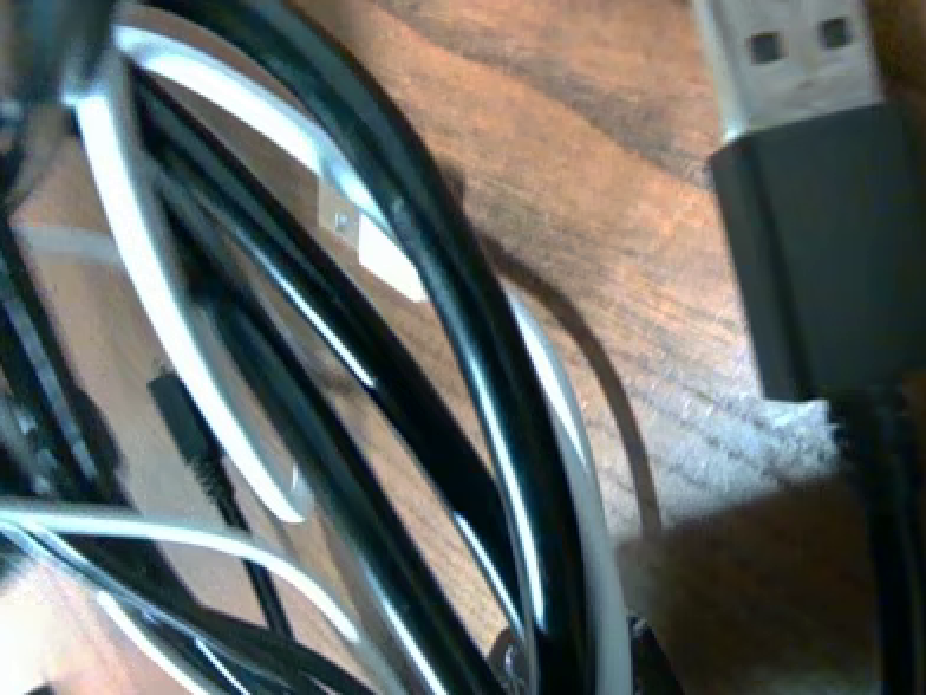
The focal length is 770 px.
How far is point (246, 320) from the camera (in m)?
0.08
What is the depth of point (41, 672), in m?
0.47
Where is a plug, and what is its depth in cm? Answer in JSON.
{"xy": [811, 166], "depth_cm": 6.2}
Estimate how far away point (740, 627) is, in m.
0.09
